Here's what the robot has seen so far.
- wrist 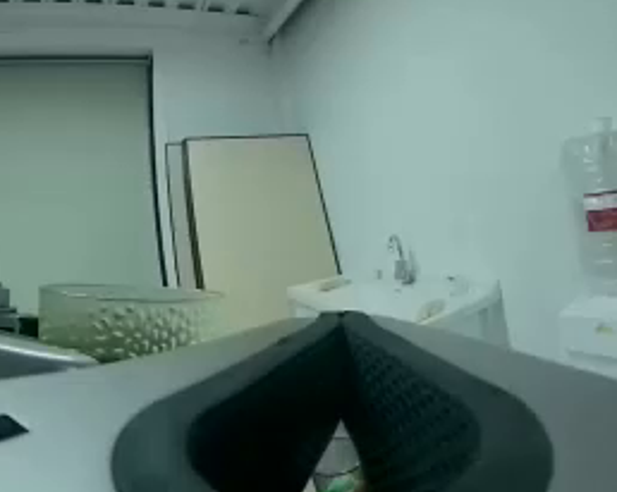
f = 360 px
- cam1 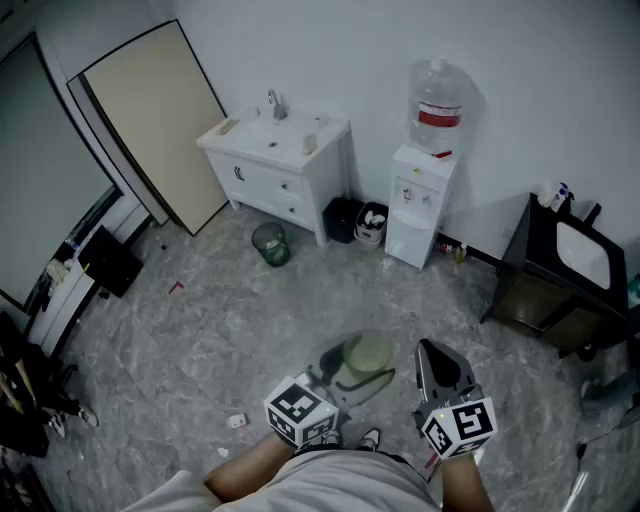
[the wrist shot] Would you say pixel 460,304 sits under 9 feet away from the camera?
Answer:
Yes.
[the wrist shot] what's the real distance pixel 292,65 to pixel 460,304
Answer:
7.3 feet.
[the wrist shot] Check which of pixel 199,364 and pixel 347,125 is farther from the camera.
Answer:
Pixel 347,125.
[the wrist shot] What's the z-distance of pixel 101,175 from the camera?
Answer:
8.5 feet.
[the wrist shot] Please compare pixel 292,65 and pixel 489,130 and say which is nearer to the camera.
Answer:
Pixel 489,130.
